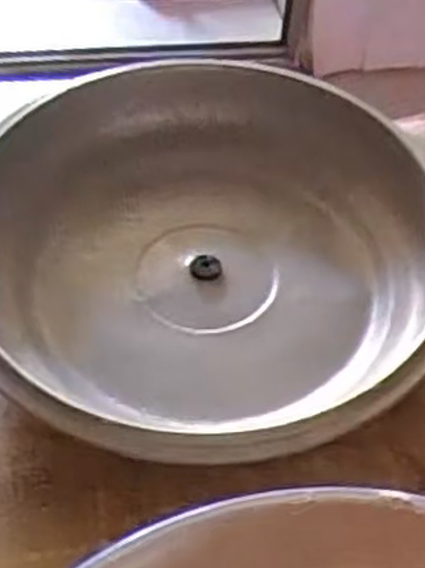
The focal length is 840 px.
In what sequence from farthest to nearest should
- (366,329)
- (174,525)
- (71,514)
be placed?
1. (366,329)
2. (71,514)
3. (174,525)

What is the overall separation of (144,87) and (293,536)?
1.419 ft

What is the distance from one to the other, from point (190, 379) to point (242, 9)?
1.430 metres

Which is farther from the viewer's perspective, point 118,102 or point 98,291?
point 118,102

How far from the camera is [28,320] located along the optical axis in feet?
1.971

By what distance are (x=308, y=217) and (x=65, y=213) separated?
0.645 feet

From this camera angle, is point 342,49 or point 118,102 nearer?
point 118,102

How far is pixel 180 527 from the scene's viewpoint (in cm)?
37.9

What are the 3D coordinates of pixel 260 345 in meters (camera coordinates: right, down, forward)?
(0.036, 0.046, 0.617)

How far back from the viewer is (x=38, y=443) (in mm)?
564

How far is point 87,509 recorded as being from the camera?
1.772ft

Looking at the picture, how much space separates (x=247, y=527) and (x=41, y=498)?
0.200m

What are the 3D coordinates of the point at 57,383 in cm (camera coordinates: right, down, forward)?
(-10.6, 6.9, 58.0)

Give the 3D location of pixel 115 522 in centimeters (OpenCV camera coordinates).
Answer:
(-6.2, 15.3, 53.4)

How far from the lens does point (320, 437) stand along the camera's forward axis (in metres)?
0.496

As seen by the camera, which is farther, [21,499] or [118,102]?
[118,102]

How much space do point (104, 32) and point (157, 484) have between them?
147.1 centimetres

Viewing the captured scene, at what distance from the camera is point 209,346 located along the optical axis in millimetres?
615

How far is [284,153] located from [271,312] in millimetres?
156

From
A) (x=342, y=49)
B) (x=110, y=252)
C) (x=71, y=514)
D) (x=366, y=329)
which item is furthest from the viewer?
(x=342, y=49)

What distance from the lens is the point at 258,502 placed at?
15.27 inches

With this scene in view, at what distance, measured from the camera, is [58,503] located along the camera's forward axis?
0.541 meters

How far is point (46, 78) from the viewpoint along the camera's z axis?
160.6cm
